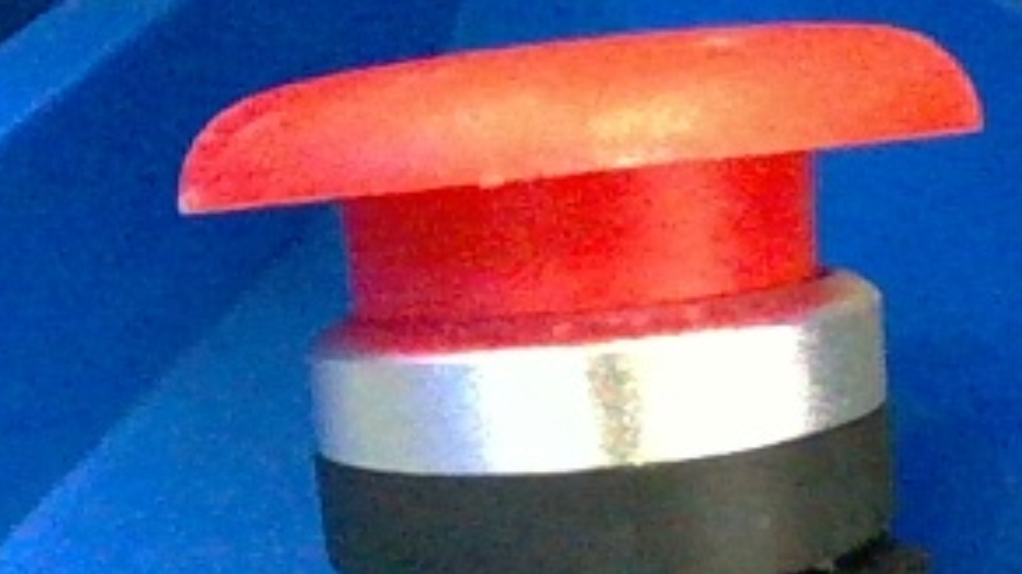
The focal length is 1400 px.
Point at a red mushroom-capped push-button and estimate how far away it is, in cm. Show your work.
Position in the image: (484, 183)
Edges: (566, 45), (597, 312)
Span in the image = sqrt((597 - 566)**2 + (312 - 45)**2) = 269 px
True span ~ 1.3 cm
Depth = focal length * true span / span in the image = 1400 * 1.3 / 269 = 6.8 cm
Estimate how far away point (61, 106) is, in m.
0.291
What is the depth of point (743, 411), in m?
0.067
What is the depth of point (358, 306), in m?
0.076
